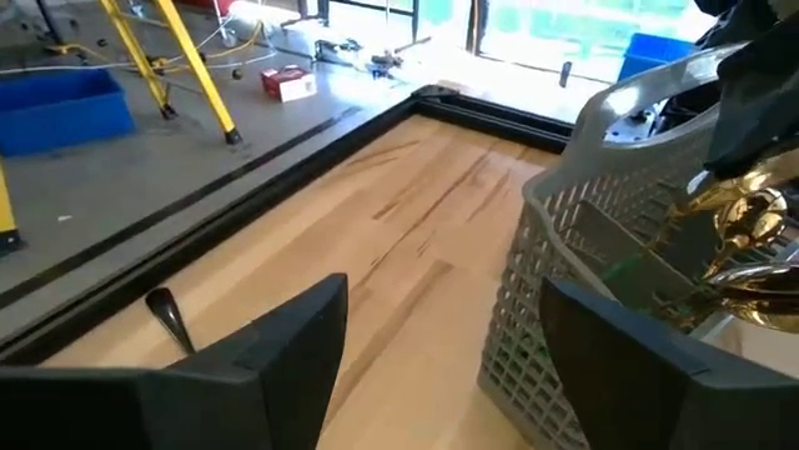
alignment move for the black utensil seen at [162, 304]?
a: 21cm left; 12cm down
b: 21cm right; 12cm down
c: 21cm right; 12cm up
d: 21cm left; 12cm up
a
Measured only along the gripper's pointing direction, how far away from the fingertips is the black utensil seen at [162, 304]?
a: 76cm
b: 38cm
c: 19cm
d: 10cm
c
